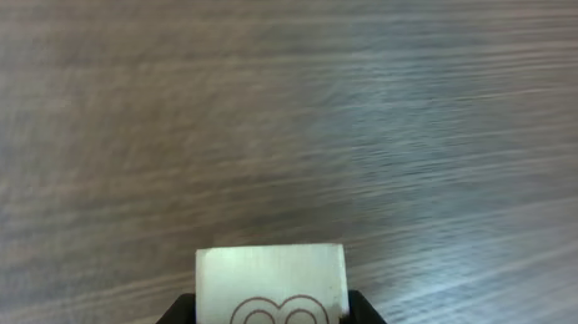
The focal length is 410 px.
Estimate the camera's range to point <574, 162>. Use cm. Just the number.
18

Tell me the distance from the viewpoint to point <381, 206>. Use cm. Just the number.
15

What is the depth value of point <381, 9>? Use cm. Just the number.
13

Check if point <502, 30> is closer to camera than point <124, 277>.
No.

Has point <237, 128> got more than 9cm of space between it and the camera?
Yes.

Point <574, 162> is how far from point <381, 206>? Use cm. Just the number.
10

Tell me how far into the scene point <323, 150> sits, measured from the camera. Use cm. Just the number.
14

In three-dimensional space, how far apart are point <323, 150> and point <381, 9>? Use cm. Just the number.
5

